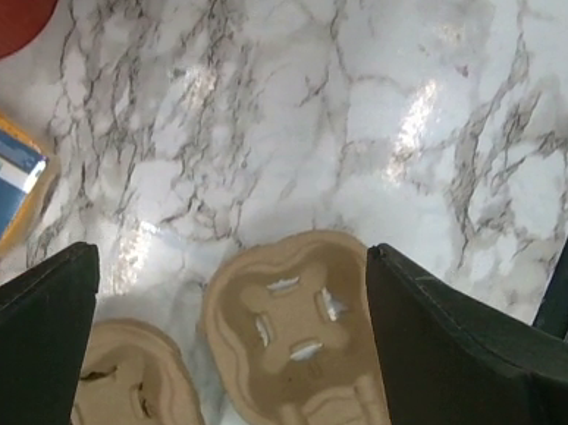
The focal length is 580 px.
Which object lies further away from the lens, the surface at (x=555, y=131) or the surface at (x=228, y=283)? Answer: The surface at (x=555, y=131)
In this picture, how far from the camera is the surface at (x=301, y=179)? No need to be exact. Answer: 36 cm
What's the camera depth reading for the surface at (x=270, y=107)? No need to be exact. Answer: 36 cm
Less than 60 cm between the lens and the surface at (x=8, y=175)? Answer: Yes
